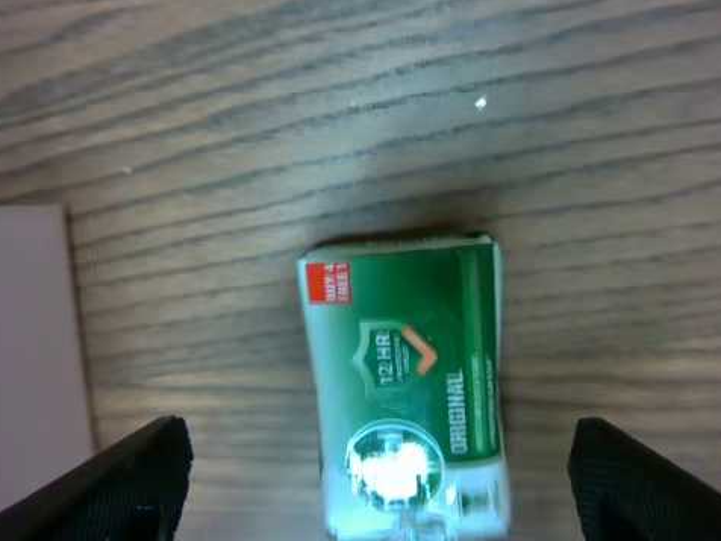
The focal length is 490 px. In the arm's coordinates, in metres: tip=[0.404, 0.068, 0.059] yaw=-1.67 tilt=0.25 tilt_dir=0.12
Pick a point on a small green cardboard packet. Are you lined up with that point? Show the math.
Small green cardboard packet: pixel (402, 297)
Spot straight below the gripper: (381, 369)
Offset right in the picture ≈ 0.005 m
Offset up in the picture ≈ 0.020 m
Picture right, in the arm's axes = (cos(yaw), sin(yaw)) = (cos(-1.67), sin(-1.67)) = (-0.099, -0.995)
Picture up, in the arm's axes = (-sin(yaw), cos(yaw)) = (0.995, -0.099)
Move = offset right × picture right + offset up × picture up = 0.005 × (-0.099, -0.995) + 0.020 × (0.995, -0.099) = (0.019, -0.007) m
Goal = tip + move = (0.404, 0.068) + (0.019, -0.007) = (0.423, 0.061) m
Length of the move = √(0.019² + (-0.007)²) = 0.02025 m
Lined up (within 0.02 m)? 0.02025 ≥ 0.02, so no
